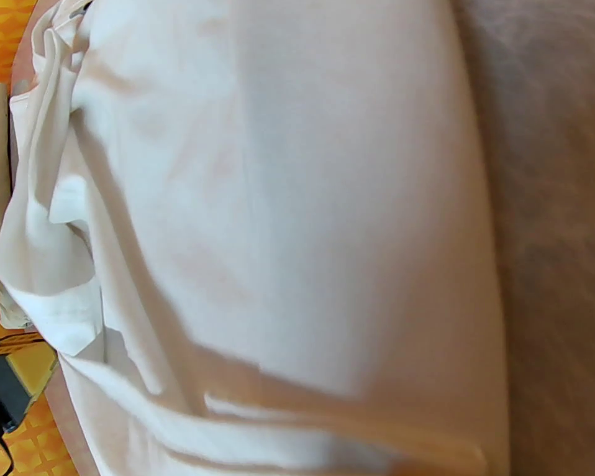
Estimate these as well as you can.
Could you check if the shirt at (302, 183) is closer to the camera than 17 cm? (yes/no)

yes

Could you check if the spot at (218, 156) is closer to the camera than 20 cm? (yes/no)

yes

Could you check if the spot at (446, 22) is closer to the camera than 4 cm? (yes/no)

no

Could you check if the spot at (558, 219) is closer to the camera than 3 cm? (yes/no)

no

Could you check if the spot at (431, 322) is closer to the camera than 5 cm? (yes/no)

no

